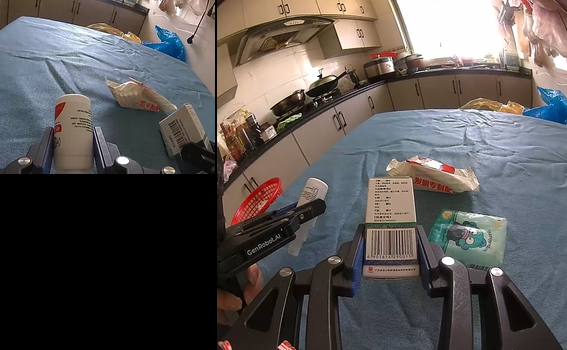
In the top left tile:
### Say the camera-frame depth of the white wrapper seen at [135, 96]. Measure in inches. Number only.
8.6

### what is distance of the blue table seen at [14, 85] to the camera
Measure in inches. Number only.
7.3

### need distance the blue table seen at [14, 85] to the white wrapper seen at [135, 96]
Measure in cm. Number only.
17.1

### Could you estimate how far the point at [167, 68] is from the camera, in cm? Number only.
47.5

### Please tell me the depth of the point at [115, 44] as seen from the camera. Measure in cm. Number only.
45.6

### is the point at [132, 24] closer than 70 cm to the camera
No.

